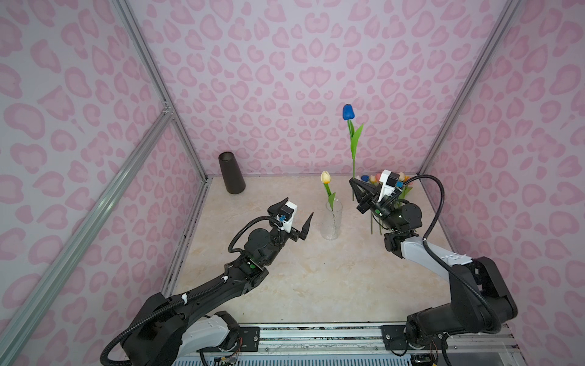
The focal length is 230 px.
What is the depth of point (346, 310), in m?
0.81
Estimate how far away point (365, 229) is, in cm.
101.7
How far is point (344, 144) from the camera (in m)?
1.13
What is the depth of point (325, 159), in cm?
118.7
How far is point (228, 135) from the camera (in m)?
1.07
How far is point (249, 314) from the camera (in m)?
0.80
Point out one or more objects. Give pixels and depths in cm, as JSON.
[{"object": "yellow white tulip", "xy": [325, 177], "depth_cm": 79.8}, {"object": "clear glass vase", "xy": [331, 223], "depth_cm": 89.7}, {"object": "aluminium frame diagonal bar", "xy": [79, 237], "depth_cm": 54.9}, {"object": "black cone vase", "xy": [235, 183], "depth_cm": 111.6}, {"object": "aluminium base rail", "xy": [243, 338], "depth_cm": 75.1}]
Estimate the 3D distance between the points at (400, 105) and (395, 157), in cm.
29.7
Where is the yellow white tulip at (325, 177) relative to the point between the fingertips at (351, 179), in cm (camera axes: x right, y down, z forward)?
-7.4, -1.1, 6.7
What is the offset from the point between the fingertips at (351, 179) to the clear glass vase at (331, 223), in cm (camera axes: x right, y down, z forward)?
-4.0, 16.0, 16.6
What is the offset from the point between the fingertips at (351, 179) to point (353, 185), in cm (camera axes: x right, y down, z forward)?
0.8, 1.9, -0.2
